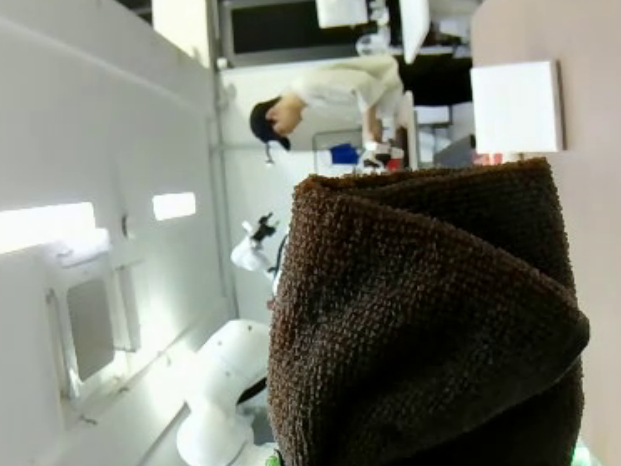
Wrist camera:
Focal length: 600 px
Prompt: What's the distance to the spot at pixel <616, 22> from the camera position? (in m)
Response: 0.49 m.

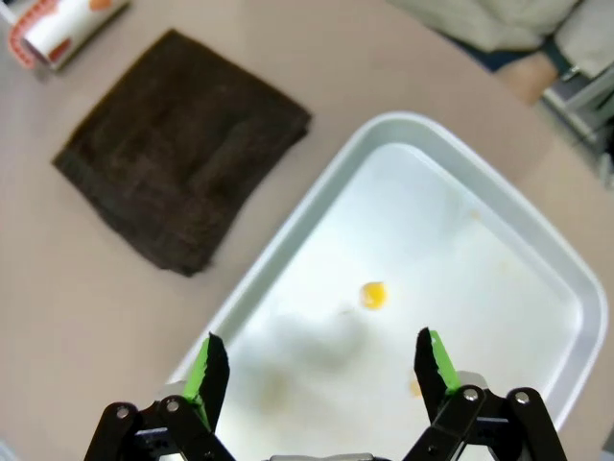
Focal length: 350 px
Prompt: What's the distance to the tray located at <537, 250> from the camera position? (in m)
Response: 0.27 m.

